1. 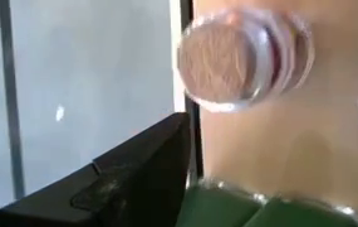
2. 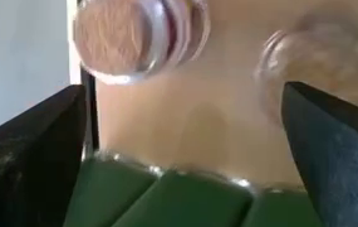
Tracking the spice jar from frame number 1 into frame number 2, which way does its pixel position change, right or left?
left

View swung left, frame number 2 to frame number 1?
yes

